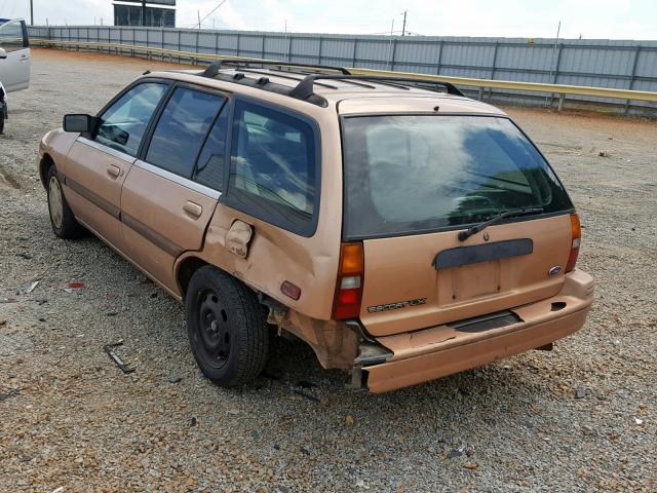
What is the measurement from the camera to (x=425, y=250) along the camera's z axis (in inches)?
114

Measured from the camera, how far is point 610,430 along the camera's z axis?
11.0ft

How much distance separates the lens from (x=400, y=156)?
309 cm

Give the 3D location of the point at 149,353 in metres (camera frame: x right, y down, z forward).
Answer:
(-1.11, 0.66, 3.83)

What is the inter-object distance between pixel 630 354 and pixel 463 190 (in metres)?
1.97

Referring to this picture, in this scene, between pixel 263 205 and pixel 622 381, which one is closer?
pixel 263 205

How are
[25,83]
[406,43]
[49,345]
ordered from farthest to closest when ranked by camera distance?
[406,43] → [25,83] → [49,345]

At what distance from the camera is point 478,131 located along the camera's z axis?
3.48 metres

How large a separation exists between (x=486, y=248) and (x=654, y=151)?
43.3 feet

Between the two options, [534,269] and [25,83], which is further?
[25,83]

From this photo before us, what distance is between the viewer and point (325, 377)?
3699 millimetres

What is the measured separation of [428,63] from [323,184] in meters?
27.5

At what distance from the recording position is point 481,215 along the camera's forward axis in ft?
10.4

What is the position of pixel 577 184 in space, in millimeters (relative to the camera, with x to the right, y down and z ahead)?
(3931, -981, 9773)

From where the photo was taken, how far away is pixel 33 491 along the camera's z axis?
8.64ft

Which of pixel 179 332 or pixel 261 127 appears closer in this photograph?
pixel 261 127

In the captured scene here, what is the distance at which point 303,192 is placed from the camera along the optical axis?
2.94m

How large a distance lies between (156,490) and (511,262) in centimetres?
204

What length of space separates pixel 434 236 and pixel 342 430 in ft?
3.70

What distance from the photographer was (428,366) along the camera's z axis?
288 cm

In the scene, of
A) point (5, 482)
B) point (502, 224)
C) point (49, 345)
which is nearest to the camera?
point (5, 482)

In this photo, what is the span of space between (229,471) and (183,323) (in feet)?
5.30

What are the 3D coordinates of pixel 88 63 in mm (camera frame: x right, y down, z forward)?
(-13954, -10667, 36031)
